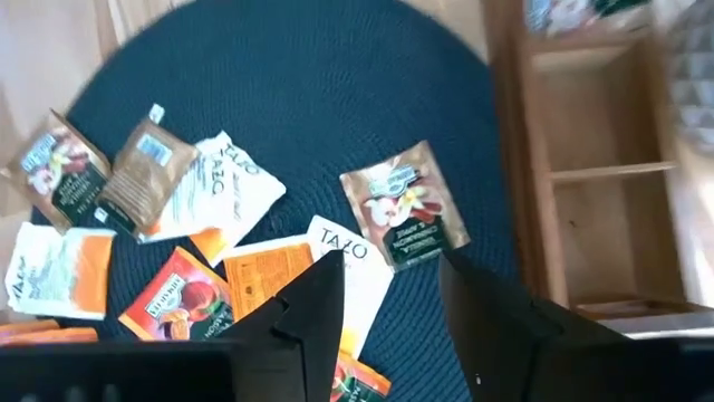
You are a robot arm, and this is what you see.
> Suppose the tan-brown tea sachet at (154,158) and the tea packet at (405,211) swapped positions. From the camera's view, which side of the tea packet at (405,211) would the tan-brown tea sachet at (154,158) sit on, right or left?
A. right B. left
A.
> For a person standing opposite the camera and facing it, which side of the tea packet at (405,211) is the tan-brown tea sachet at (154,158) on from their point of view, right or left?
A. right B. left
A.
